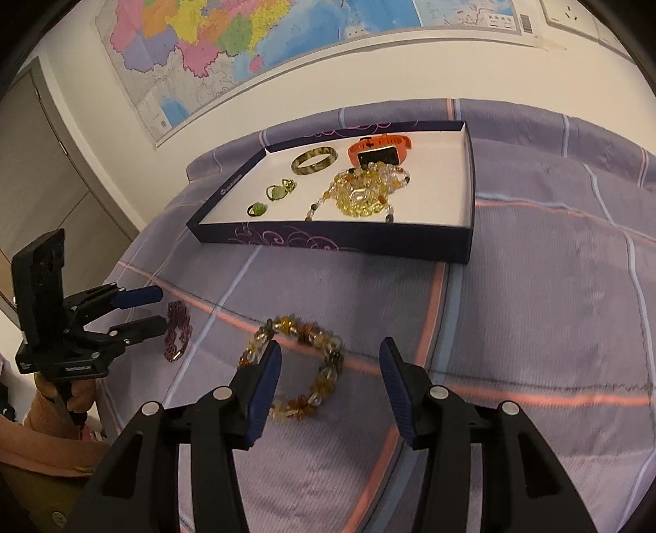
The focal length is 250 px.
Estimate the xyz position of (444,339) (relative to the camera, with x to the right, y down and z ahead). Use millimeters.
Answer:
(62, 30, 122)

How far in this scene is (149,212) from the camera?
1014 millimetres

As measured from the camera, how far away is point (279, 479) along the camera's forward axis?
3.99 inches

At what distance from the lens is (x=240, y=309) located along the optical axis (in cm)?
19.0

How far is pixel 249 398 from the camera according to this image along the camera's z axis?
2.96 inches

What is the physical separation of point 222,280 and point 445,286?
0.189 metres

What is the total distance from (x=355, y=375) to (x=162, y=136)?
0.812 m

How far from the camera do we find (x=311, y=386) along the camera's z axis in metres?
0.131

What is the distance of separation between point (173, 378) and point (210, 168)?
0.537m

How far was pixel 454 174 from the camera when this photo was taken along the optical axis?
0.662 feet

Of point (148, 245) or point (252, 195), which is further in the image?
point (148, 245)

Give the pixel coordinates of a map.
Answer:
(230, 44)

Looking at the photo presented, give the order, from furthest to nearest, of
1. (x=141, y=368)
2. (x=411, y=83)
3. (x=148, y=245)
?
(x=148, y=245) → (x=411, y=83) → (x=141, y=368)

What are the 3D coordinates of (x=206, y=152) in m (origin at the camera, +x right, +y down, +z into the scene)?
(-0.307, -0.330, 0.513)

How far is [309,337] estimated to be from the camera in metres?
0.149

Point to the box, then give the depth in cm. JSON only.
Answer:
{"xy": [349, 242], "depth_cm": 17.7}

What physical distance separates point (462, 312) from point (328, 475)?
0.113 m

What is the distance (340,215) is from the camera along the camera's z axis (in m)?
0.217

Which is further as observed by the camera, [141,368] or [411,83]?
[411,83]
